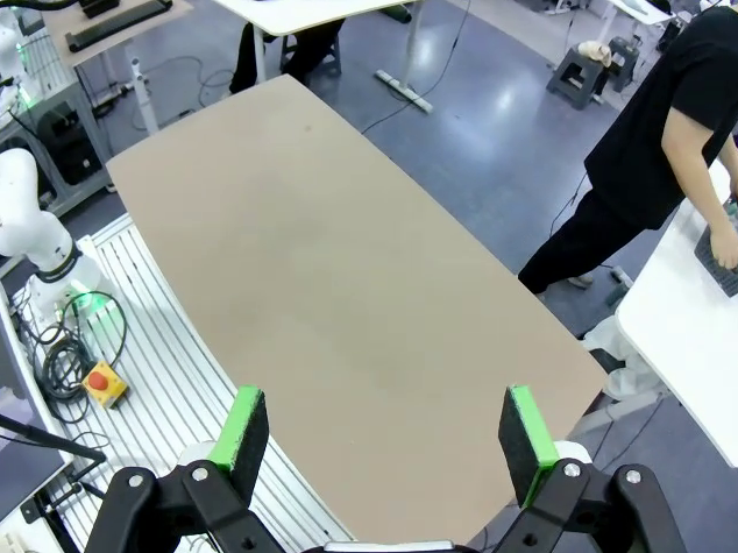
farther from camera: pixel (529, 107) or pixel (462, 392)? Format: JSON
=> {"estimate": "pixel (529, 107)"}
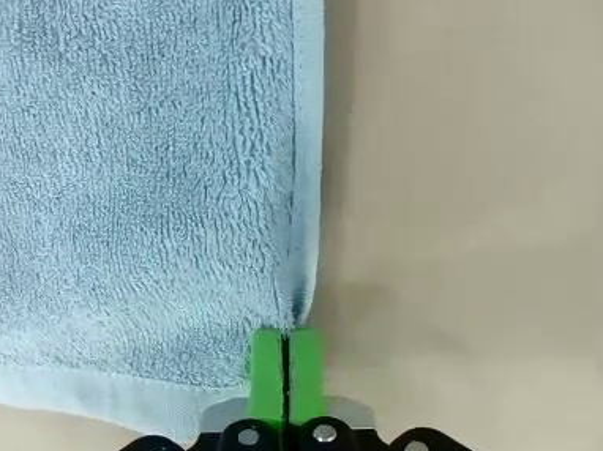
farther from camera: pixel (30, 10) or pixel (474, 383)? Format: JSON
=> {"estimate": "pixel (474, 383)"}
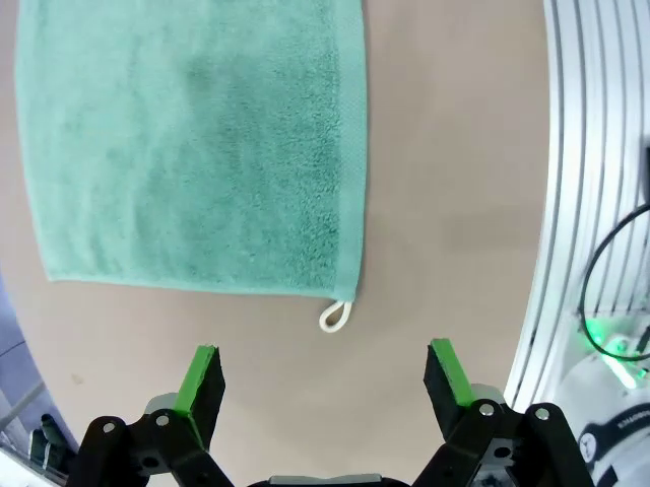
farther from camera: pixel (129, 48) or pixel (171, 354)? Format: JSON
=> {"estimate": "pixel (171, 354)"}
